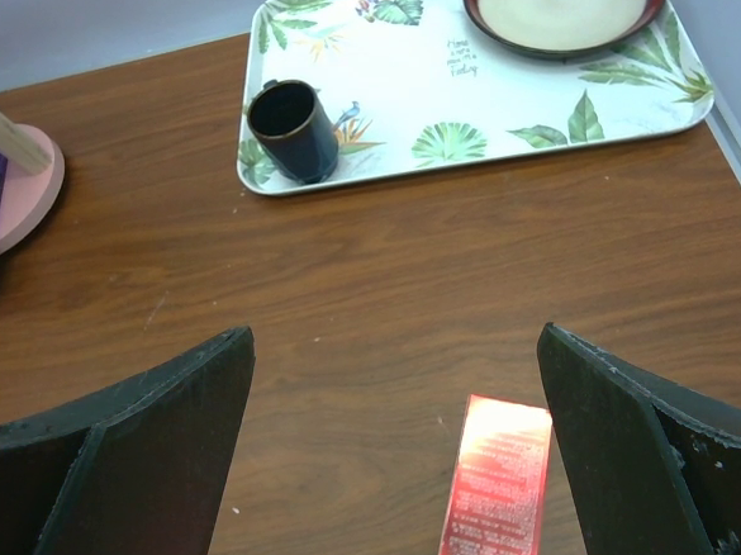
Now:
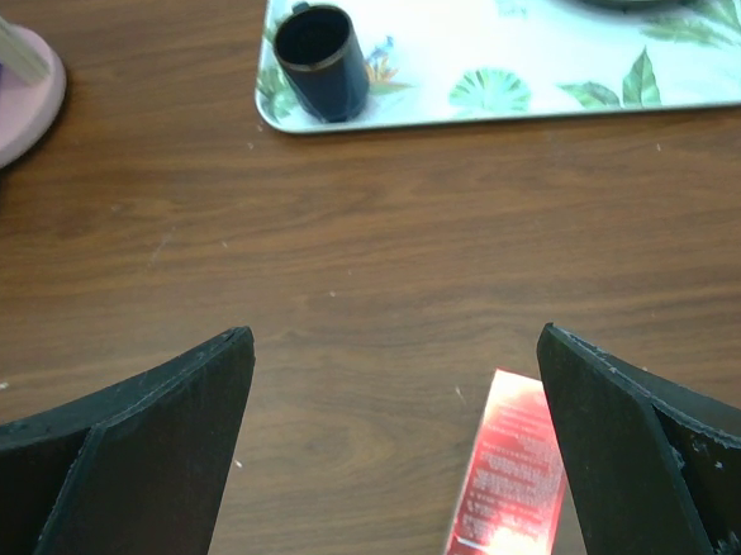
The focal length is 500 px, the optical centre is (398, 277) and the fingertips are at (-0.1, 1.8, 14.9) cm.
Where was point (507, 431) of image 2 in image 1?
[485, 452]
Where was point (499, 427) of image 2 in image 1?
[477, 449]
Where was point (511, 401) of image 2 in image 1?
[488, 424]
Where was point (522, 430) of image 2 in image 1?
[499, 449]
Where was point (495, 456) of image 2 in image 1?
[476, 477]
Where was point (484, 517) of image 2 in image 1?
[469, 537]
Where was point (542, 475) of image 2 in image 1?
[521, 491]
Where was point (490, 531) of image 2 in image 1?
[476, 550]
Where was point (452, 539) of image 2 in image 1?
out of view
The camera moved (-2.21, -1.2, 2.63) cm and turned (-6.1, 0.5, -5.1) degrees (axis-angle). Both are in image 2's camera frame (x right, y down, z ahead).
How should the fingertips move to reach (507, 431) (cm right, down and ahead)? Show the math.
Match in image 1: (485, 452)
Lens distortion: small
Corrected for the turn = (485, 452) rotated by (6.1, -0.5, 5.1) degrees = (465, 401)
Disparity in x = 465 − 507 = -42 px
Pixels from centre = 465 − 398 = 67 px
Depth = (focal length × move right − pixels from centre × move ahead) ÷ disparity = (500 × (-2.21) − 67 × 2.63) ÷ (-42) = (-1105 − 176.21) ÷ (-42) = -1281.21 ÷ (-42) = 30.5 cm
Right of the camera = (x − centre x) × depth ÷ focal length = (507 − 398) × 30.5 ÷ 500 = 6.6 cm
Down from the camera = (y − centre y) × depth ÷ focal length = (431 − 277) × 30.5 ÷ 500 = 9.4 cm
From the fingertips = (right, down, depth) − fingertips = (6.6, 9.4, 30.5) − (-0.1, 1.8, 14.9) = (6.7, 7.6, 15.6) cm
If I closed now, would that point be between the fingertips? no
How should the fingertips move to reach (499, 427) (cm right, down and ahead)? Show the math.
Match in image 1: (477, 449)
Lens distortion: small
Corrected for the turn = (477, 449) rotated by (6.1, -0.5, 5.1) degrees = (457, 397)
Disparity in x = 457 − 499 = -42 px
Pixels from centre = 457 − 398 = 59 px
Depth = (focal length × move right − pixels from centre × move ahead) ÷ disparity = (500 × (-2.21) − 59 × 2.63) ÷ (-42) = (-1105 − 155.17) ÷ (-42) = -1260.17 ÷ (-42) = 30.0 cm
Right of the camera = (x − centre x) × depth ÷ focal length = (499 − 398) × 30.0 ÷ 500 = 6.1 cm
Down from the camera = (y − centre y) × depth ÷ focal length = (427 − 277) × 30.0 ÷ 500 = 9.0 cm
From the fingertips = (right, down, depth) − fingertips = (6.1, 9.0, 30.0) − (-0.1, 1.8, 14.9) = (6.2, 7.2, 15.1) cm
If I closed now, would that point be between the fingertips? no
